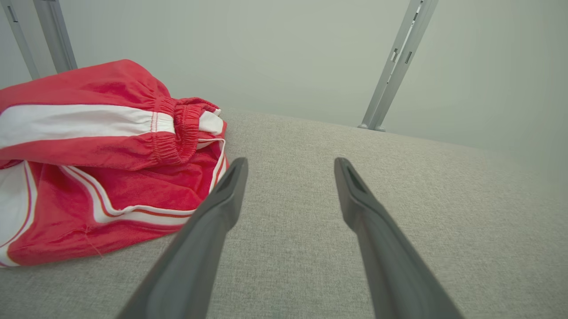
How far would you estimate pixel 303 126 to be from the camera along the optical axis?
1.340 ft

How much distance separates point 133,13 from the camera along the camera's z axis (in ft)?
1.916

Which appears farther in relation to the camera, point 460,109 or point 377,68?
point 460,109

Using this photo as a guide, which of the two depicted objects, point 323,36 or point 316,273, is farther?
point 323,36

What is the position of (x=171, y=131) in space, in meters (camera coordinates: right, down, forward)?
(-0.100, -0.019, 0.192)

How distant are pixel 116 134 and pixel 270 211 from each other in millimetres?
155

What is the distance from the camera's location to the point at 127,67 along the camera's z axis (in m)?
0.228

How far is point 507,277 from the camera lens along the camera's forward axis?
207mm

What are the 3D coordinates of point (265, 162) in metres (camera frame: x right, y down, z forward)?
(-0.025, 0.012, 0.291)

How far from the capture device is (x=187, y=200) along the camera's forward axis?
0.677ft

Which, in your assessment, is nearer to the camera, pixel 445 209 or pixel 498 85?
pixel 445 209

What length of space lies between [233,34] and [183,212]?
1.954 ft

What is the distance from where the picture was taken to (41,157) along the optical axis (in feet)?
0.493

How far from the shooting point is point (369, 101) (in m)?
0.745

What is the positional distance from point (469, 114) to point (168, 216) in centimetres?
98.0

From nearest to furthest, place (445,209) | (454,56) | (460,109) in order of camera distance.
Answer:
(445,209)
(454,56)
(460,109)

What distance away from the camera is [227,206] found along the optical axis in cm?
8.0

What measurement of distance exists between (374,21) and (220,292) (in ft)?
2.373

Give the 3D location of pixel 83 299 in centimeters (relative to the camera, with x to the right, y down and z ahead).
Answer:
(-14.3, 10.5, 14.5)

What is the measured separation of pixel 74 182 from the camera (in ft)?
0.576

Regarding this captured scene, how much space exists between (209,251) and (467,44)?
0.889 m

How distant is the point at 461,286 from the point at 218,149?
28.0 cm

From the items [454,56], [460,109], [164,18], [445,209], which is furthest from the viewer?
[460,109]
